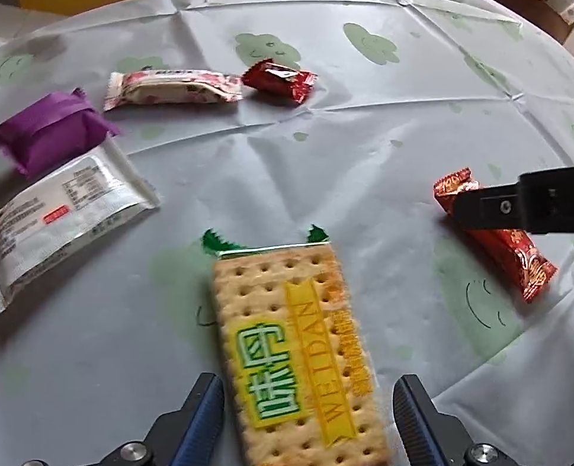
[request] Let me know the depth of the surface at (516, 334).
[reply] approximately 148 mm
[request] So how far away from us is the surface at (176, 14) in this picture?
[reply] approximately 263 mm
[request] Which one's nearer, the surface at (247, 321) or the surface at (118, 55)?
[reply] the surface at (247, 321)
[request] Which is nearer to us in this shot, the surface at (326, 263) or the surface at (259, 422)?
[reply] the surface at (259, 422)
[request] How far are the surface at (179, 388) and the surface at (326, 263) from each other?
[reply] approximately 72 mm
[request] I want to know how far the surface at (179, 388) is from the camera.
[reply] approximately 120 mm
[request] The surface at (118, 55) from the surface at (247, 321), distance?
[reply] approximately 222 mm
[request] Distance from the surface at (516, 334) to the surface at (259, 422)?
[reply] approximately 132 mm
